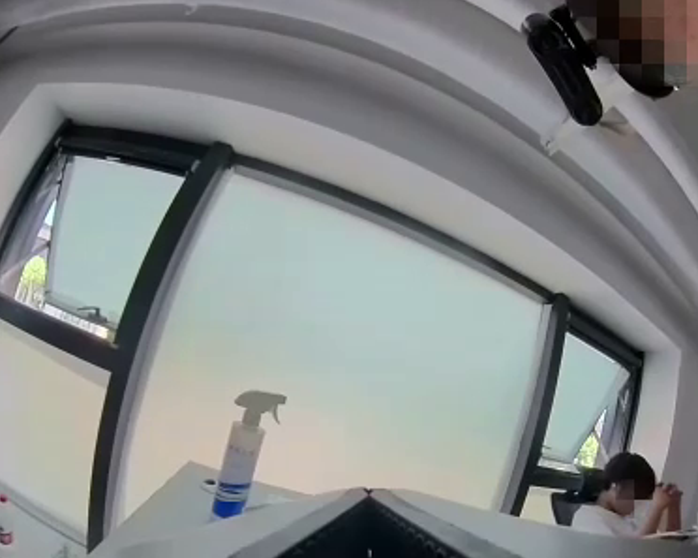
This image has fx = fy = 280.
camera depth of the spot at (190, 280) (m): 1.008
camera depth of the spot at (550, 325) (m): 1.154
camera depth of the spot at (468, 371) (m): 1.074
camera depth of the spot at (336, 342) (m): 1.023
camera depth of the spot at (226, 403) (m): 0.902
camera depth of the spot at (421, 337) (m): 1.082
